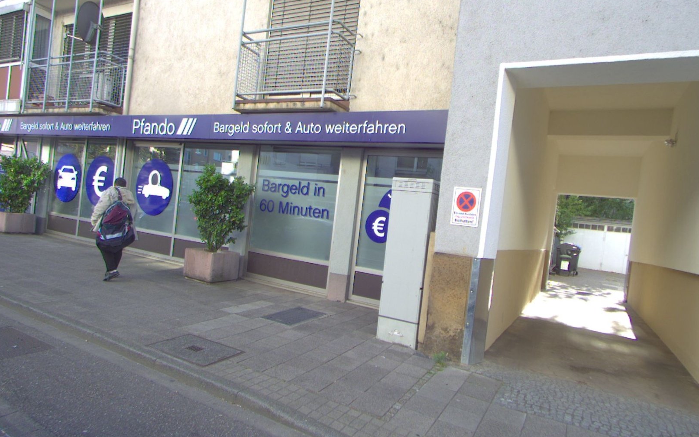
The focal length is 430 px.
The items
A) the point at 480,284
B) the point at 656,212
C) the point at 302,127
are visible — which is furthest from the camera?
the point at 656,212

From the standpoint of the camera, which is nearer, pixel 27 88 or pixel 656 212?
pixel 656 212

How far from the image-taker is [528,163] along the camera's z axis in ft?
22.5

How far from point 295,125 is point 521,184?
11.8ft

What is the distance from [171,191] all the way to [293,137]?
12.0 ft

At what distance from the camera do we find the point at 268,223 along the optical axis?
8.29m

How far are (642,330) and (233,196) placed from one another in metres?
7.91

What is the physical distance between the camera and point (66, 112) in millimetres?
9800

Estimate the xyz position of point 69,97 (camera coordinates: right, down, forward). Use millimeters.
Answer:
(-6388, -2650, 9887)

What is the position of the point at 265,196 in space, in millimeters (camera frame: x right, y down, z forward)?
(-1603, -399, 8223)

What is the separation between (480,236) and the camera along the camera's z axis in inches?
178

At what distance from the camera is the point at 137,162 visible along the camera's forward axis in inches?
390

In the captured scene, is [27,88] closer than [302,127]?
No

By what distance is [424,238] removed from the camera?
4.87 m

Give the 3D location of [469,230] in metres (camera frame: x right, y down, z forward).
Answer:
(1.29, 0.13, 4.58)

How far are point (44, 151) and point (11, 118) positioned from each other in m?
1.16

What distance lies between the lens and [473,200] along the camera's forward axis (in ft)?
15.1

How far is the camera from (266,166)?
324 inches

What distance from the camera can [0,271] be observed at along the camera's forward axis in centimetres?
668

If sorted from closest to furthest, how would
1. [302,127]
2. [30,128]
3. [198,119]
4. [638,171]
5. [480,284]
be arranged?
[480,284] < [302,127] < [198,119] < [30,128] < [638,171]

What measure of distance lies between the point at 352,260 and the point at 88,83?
748 cm

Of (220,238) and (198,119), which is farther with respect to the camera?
(198,119)

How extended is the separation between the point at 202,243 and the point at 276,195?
180 cm
